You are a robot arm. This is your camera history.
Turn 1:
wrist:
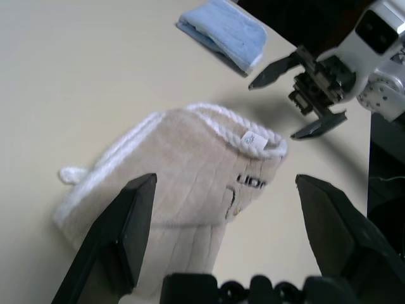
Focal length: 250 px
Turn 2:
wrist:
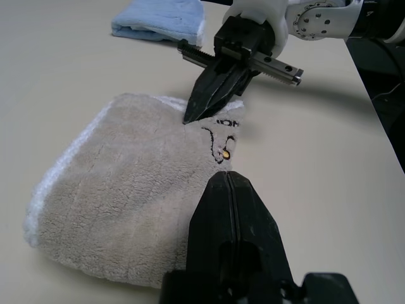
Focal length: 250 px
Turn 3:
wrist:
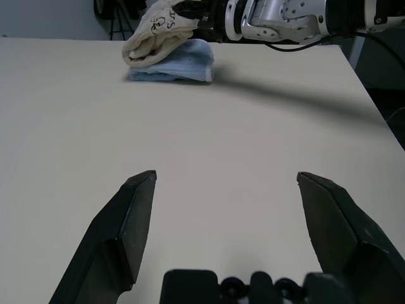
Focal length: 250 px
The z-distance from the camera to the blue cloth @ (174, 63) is 50.7cm.
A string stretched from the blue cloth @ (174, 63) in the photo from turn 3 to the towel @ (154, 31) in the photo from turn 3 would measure 7.6cm.
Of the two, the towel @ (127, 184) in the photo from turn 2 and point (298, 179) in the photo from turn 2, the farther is point (298, 179) in the photo from turn 2.
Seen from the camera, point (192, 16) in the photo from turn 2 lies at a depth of 46.2cm.
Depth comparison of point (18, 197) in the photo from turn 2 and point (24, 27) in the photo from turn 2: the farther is point (24, 27) in the photo from turn 2.
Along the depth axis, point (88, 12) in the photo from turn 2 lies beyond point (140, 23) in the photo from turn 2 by 10.0cm.
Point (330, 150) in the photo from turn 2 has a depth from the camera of 26.6cm.
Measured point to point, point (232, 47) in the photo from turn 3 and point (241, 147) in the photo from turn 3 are 50.6cm apart.
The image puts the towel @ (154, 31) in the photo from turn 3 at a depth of 44.8cm.
